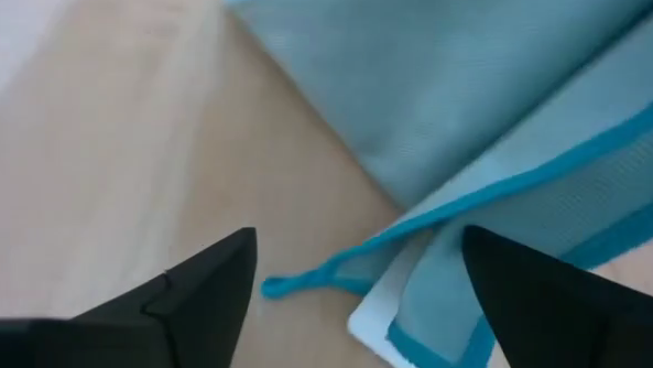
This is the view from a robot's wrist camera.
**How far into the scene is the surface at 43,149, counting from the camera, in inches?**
Approximately 5.3 in.

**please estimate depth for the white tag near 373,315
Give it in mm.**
Approximately 145 mm.

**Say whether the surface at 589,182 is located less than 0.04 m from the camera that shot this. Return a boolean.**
False

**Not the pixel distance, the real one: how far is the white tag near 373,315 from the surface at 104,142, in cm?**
Approximately 12.9 cm.

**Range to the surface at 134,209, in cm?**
Approximately 13.6 cm.

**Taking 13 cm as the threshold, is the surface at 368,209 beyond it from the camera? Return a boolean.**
True

